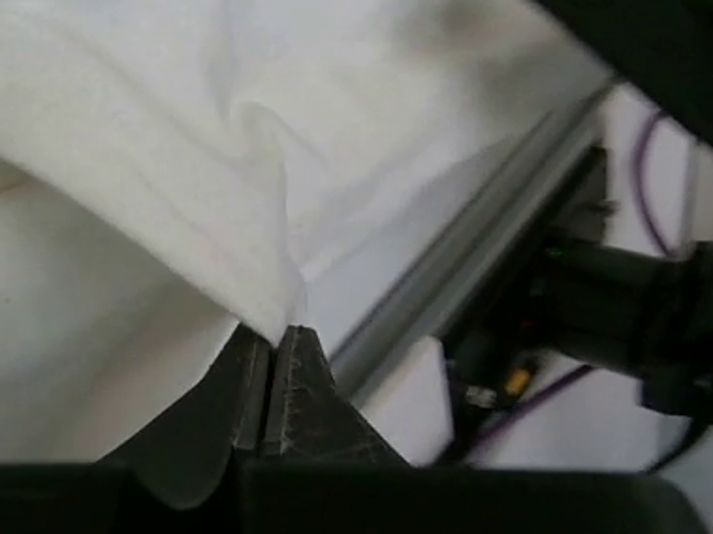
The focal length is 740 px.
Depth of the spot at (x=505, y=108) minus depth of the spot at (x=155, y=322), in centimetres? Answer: 12.7 centimetres.
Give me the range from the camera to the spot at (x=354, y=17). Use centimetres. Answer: 23.1 centimetres.
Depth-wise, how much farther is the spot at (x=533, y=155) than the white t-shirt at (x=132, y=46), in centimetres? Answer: 22.1 centimetres.
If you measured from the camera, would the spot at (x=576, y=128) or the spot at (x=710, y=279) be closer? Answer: The spot at (x=710, y=279).
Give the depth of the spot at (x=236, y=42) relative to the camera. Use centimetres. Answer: 18.9 centimetres.
